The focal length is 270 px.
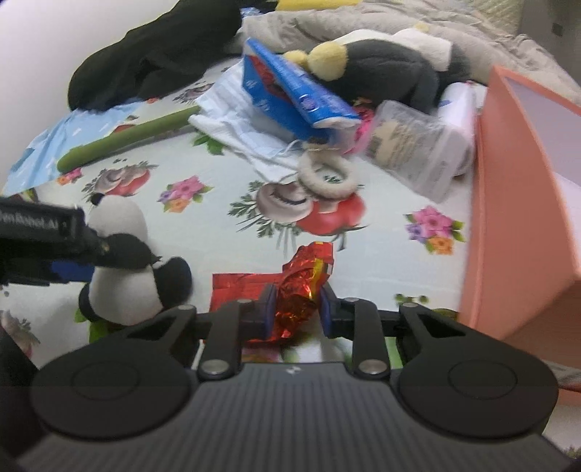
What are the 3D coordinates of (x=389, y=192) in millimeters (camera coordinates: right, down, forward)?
(94, -35, 256)

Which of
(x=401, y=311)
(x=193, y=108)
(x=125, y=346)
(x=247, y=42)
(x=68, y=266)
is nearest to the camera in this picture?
(x=125, y=346)

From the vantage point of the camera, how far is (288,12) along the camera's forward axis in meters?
0.570

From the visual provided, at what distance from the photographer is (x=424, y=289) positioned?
18.6cm

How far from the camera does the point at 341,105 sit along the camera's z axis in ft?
0.925

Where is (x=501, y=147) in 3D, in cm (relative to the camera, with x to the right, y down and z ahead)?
(17.3, -6.6, 16.9)

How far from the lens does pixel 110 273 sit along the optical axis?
0.148 metres

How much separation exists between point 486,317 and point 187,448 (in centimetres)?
15.1

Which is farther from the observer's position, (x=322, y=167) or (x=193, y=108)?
(x=193, y=108)

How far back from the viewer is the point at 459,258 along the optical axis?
20.0 centimetres

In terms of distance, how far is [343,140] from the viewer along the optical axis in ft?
0.892

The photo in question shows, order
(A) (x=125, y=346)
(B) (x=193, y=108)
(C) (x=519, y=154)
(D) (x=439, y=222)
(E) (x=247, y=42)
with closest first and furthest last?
(A) (x=125, y=346) → (C) (x=519, y=154) → (D) (x=439, y=222) → (E) (x=247, y=42) → (B) (x=193, y=108)

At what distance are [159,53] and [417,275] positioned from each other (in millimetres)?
631

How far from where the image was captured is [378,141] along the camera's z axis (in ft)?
0.915

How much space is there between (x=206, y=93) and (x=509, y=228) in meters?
0.394

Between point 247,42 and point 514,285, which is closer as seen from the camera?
point 514,285

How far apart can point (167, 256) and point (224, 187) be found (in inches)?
3.76

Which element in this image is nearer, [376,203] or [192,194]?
[376,203]

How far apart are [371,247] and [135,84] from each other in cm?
60.3

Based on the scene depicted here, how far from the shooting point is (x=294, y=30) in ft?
1.768

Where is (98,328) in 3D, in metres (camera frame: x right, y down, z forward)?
(-0.169, 0.087, 0.174)

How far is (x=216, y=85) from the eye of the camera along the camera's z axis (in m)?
0.343

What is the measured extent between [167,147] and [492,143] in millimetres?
405
